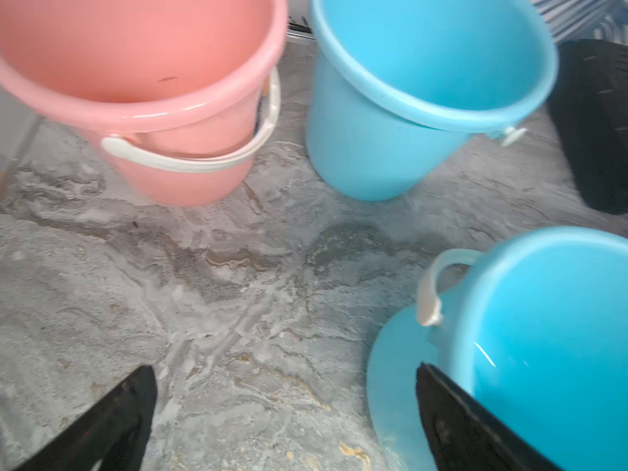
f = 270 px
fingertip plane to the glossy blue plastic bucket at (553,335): 8.4 centimeters
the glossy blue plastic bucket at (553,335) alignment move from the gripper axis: right: 19.6 centimeters; down: 6.8 centimeters
